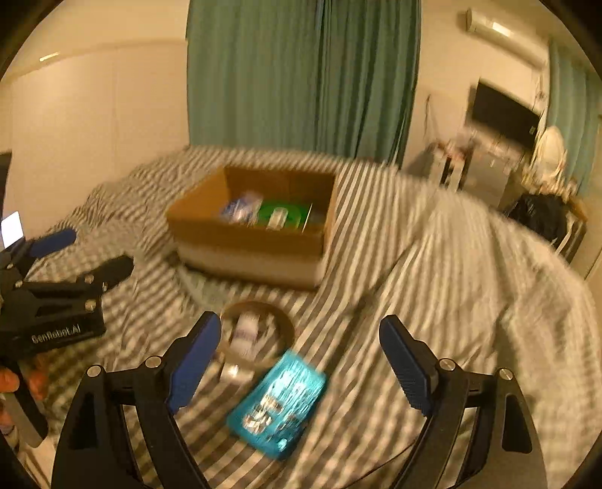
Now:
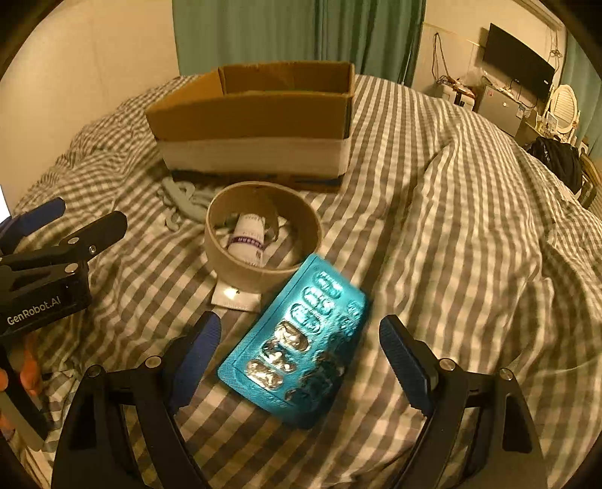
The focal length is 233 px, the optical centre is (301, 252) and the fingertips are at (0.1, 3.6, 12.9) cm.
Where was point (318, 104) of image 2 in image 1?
[299, 238]
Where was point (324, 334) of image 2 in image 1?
[293, 403]
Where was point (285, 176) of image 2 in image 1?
[274, 281]
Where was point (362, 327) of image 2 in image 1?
[319, 399]
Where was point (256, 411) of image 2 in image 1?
[247, 447]
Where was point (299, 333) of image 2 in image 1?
[277, 401]
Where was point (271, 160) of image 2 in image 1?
[264, 269]
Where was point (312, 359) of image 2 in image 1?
[284, 418]
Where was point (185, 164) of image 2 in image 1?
[197, 260]
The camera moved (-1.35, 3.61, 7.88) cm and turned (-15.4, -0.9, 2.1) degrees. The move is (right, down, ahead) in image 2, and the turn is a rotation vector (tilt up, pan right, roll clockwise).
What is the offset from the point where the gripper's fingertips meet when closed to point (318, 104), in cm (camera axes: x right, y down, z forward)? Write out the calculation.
In image 1: (299, 238)
Lens distortion: too large to triangulate
Estimated depth ~ 15.9 cm
Right of the camera ~ 1.4 cm
Down from the camera ~ -11.9 cm
From the fingertips = (right, down, depth) - fingertips = (1.4, -11.9, 15.9) - (0.1, 3.6, 12.9) = (1.3, -15.5, 3.0) cm
Is that point where the fingertips would close? no
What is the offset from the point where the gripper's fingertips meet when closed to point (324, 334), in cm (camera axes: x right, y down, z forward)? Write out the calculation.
In image 1: (293, 403)
Lens distortion: noticeable, but triangulation still works here
Corrected for the turn = (293, 403) rotated by (15.4, 0.9, -2.1) degrees = (301, 326)
Disparity in x = 301 - 324 = -23 px
Pixels from centre = 301 - 301 = 0 px
Depth = (focal length * move right - pixels from centre * move ahead) / disparity = (233 * (-1.35) - 0 * 7.88) / (-23) = (-314.55 - 0) / (-23) = -314.55 / (-23) = 13.7 cm
Right of the camera ~ 1.5 cm
Down from the camera ~ 5.1 cm
From the fingertips = (right, down, depth) - fingertips = (1.5, 5.1, 13.7) - (0.1, 3.6, 12.9) = (1.4, 1.5, 0.8) cm
Is that point where the fingertips would close? maybe
